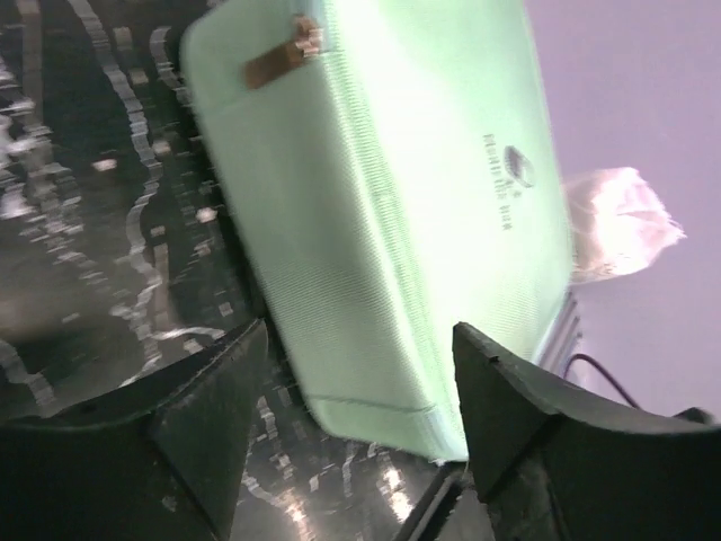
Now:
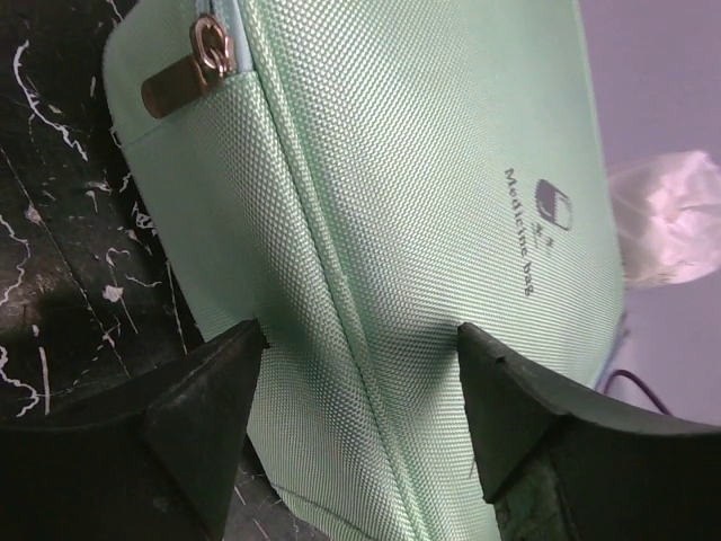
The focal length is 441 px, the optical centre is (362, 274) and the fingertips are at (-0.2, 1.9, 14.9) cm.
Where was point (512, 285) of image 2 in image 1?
[495, 226]
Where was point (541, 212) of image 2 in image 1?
[511, 170]
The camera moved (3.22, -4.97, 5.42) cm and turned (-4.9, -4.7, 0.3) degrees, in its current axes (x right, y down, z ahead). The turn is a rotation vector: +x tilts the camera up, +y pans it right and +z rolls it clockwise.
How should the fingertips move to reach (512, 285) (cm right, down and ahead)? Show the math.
In image 1: (495, 226)
Lens distortion: small
With the camera's turn undone = (495, 226) rotated by (4.9, 4.7, -0.3) degrees = (537, 185)
Disparity in y = 185 - 285 = -100 px
Pixels from centre = 185 - 274 = -89 px
Depth = (focal length * move down - pixels from centre * move ahead) / disparity = (441 * (-4.97) - (-89) * 5.42) / (-100) = (-2191.77 - (-482.38)) / (-100) = -1709.39 / (-100) = 17.1 cm
Right of the camera = (x - centre x) * depth / focal length = (512 - 362) * 17.1 / 441 = 5.8 cm
Down from the camera = (y - centre y) * depth / focal length = (285 - 274) * 17.1 / 441 = 0.4 cm
Offset = (right, down, depth) - fingertips = (5.8, 0.4, 17.1) - (-0.2, 1.9, 14.9) = (6.0, -1.5, 2.2) cm
Between the fingers? no
